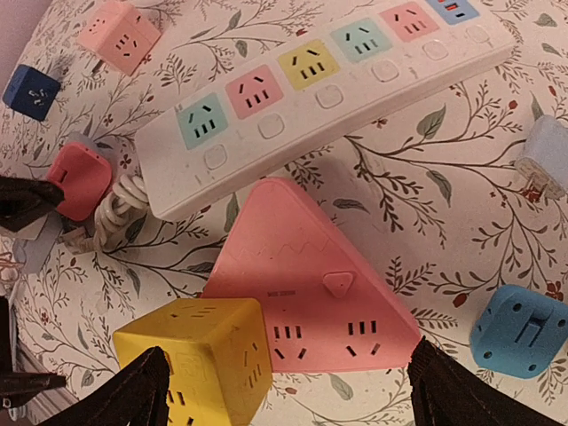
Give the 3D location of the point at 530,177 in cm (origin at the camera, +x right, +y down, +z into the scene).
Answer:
(17.0, -2.3, 16.2)

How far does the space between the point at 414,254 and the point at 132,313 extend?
0.227m

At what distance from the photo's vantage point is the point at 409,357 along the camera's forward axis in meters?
0.146

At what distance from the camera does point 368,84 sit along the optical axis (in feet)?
0.577

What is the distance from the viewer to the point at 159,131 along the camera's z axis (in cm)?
20.9

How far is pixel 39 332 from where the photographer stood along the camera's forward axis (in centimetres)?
25.9

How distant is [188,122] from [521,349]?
0.889ft

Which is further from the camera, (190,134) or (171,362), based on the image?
(190,134)

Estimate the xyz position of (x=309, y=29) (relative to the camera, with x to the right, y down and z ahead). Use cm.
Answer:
(2.0, -15.5, 22.6)

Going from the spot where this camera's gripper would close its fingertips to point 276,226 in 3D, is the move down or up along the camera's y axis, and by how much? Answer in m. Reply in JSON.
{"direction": "up", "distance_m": 0.044}

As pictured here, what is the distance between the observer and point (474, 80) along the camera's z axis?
0.187 meters

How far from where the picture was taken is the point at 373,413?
0.171m

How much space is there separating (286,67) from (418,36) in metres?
0.096

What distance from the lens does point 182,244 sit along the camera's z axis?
0.735 feet

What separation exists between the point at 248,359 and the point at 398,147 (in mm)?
162

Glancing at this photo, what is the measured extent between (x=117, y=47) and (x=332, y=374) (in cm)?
33.8

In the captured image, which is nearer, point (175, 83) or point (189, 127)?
point (189, 127)

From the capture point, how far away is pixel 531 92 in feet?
0.567

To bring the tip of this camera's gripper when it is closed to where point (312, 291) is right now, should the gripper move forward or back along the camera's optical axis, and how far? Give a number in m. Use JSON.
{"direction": "forward", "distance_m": 0.063}

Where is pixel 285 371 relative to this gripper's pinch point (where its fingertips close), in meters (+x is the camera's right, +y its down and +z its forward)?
(-0.001, 0.043, 0.069)

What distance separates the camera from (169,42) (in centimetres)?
26.5

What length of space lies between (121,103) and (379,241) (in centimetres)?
27.7

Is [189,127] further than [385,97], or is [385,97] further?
[189,127]

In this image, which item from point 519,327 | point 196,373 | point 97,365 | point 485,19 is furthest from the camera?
point 97,365

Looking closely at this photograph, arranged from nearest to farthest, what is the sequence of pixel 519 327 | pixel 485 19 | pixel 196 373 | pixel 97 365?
pixel 196 373 < pixel 519 327 < pixel 485 19 < pixel 97 365

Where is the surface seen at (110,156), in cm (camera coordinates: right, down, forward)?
(-17.1, -5.3, 25.9)

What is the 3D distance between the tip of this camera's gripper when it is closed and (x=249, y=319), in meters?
0.054
